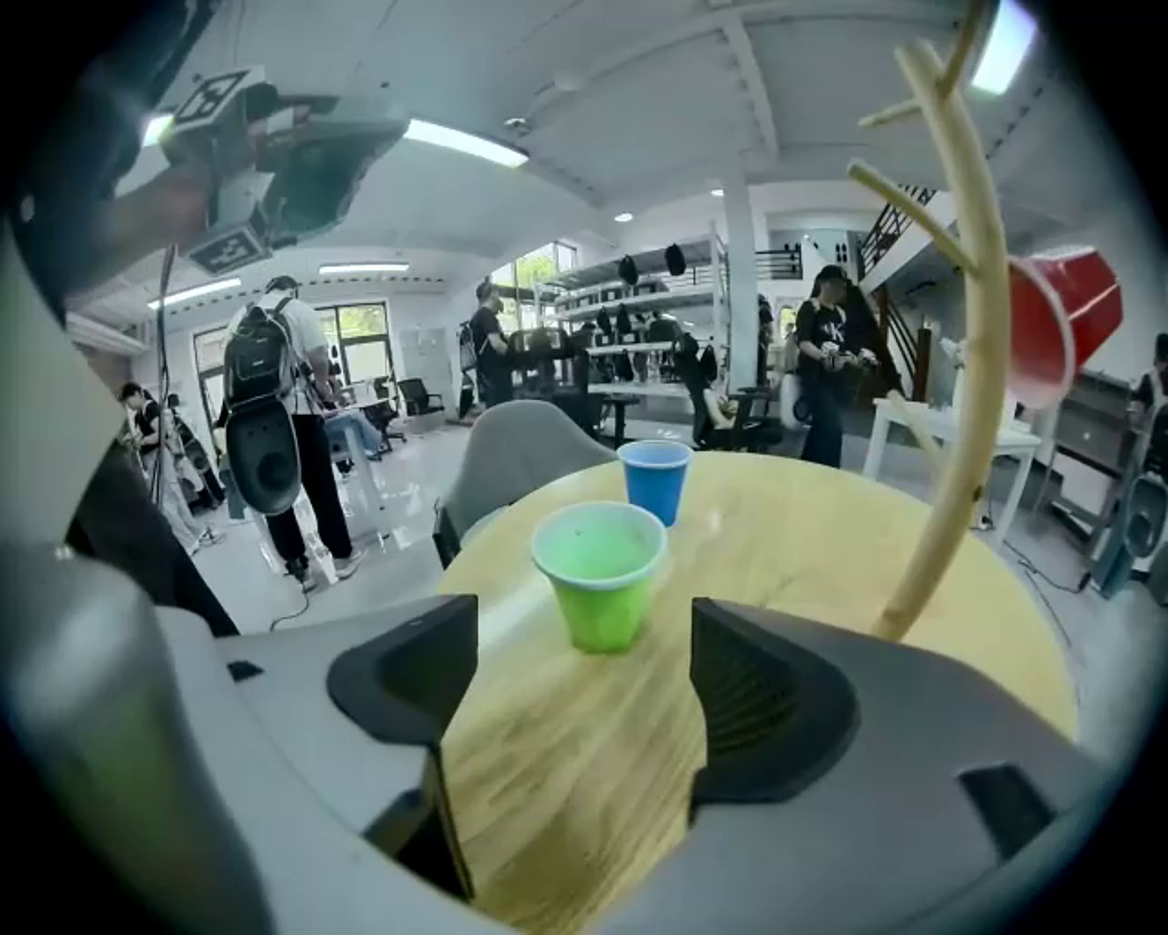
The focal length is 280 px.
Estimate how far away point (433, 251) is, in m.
3.12
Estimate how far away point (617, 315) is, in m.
2.35
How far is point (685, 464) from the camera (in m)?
0.24
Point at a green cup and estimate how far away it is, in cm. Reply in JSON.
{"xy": [597, 570], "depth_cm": 18.1}
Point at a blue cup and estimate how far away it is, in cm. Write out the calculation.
Position in the image: (656, 481)
Endpoints: (625, 474), (682, 486)
Size in pixels = sqrt((682 - 625)^2 + (486 - 474)^2) = 58 px
Real size ≈ 5.5 cm
Depth = focal length * real size / size in pixels = 280 * 5.5 / 58 = 26.6 cm
